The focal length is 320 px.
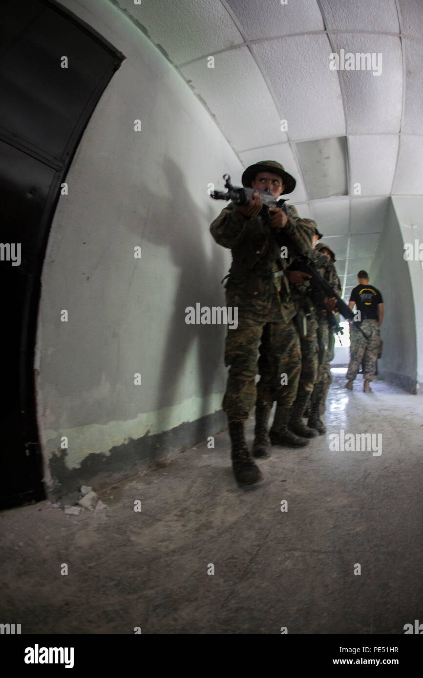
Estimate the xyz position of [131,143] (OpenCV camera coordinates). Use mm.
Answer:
(-399, -971, 1565)

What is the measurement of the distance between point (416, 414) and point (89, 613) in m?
2.79

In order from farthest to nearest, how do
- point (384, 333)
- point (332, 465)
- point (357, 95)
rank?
1. point (384, 333)
2. point (357, 95)
3. point (332, 465)

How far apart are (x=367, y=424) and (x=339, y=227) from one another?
3510 mm

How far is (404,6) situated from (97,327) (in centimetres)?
257

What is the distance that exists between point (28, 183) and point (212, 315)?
54.0 inches

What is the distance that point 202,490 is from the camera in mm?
1366

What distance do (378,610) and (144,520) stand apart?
76 centimetres

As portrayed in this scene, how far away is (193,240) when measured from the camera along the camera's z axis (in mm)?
2088

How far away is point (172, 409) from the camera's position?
5.98ft

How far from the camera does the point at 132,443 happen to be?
1.53 metres

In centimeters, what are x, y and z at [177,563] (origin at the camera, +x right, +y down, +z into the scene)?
(-10, 66, 92)

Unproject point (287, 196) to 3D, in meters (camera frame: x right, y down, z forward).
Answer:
(0.95, -1.79, 3.96)

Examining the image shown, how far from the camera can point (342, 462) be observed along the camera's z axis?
165 cm

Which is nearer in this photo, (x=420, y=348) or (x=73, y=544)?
(x=73, y=544)

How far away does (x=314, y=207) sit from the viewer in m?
4.23

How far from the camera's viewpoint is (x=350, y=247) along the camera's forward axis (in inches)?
226

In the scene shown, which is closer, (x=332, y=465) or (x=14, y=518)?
(x=14, y=518)

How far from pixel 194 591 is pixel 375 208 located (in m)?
4.92

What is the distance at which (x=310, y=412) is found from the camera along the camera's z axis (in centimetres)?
246

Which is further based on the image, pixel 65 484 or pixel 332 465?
pixel 332 465

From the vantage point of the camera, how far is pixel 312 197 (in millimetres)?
3975

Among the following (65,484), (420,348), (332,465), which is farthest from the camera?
(420,348)
